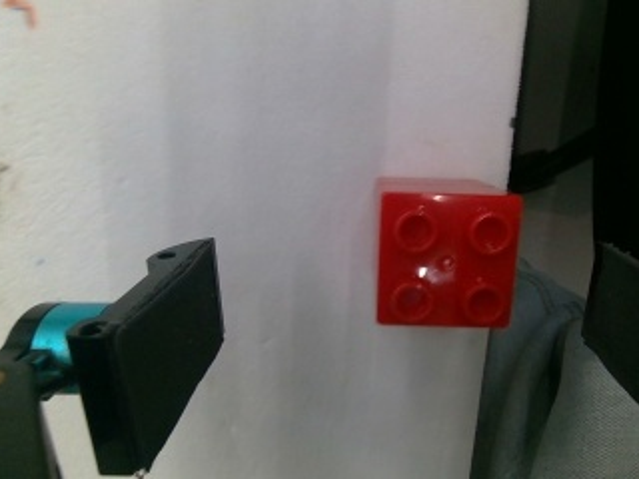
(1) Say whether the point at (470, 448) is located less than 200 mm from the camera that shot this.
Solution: yep
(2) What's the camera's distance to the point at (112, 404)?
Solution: around 64 mm
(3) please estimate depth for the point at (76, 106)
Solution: around 143 mm
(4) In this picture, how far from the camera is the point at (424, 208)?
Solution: around 90 mm
